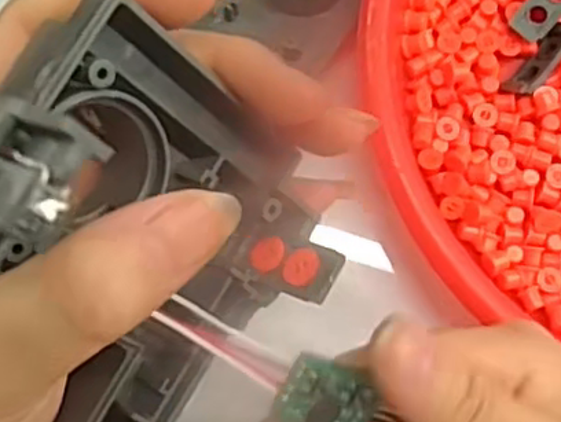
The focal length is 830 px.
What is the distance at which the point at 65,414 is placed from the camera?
178 mm

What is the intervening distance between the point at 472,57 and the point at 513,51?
0.016 metres

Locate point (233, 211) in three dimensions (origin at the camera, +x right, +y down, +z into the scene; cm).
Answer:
(-0.9, 0.0, 14.9)

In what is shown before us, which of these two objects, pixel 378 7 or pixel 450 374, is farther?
pixel 378 7

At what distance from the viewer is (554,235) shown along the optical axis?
0.298 meters

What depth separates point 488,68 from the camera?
309 millimetres

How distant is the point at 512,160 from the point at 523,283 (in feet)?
0.148

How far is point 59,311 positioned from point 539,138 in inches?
8.45

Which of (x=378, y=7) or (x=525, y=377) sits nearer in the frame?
(x=525, y=377)

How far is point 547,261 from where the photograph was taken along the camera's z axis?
11.67 inches

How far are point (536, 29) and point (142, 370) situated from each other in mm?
197

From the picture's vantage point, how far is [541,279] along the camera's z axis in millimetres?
296

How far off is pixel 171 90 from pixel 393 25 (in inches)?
5.91

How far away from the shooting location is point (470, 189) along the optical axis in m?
0.299

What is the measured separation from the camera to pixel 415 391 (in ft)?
0.606

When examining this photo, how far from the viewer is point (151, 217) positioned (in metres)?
0.147

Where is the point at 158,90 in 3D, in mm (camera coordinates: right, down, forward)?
(-25, -25, 173)

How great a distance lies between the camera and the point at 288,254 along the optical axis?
19.7cm

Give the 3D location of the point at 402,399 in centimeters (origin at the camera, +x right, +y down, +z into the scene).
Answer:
(2.7, 4.2, 18.5)

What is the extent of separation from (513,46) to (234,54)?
17.1 centimetres
